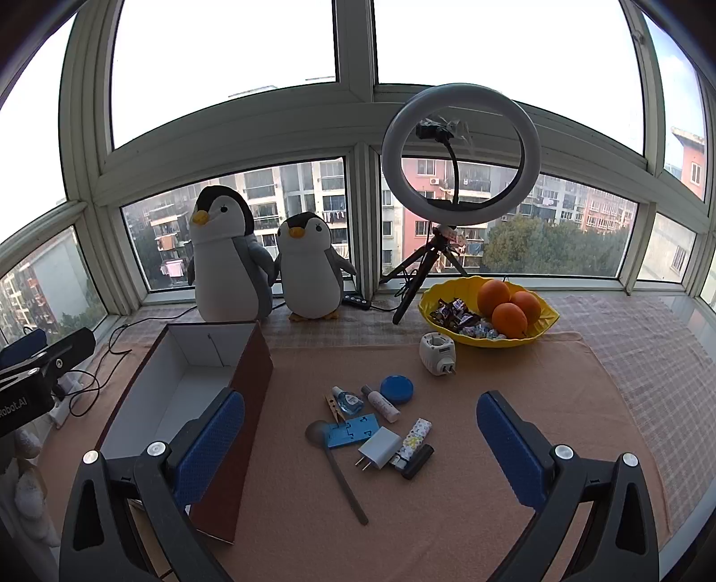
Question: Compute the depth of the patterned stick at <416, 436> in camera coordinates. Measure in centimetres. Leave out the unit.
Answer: 33.6

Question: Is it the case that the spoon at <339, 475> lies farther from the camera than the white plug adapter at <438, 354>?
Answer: No.

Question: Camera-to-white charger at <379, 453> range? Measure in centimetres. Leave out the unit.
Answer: 30.5

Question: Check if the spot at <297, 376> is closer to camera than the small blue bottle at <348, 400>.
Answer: No.

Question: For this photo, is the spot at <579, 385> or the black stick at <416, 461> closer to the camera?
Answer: black stick at <416, 461>

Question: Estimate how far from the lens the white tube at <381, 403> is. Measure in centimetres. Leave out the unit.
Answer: 37.6

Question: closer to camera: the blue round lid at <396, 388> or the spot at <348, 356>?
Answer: blue round lid at <396, 388>

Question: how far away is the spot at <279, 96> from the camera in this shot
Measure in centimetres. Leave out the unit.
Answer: 37.3

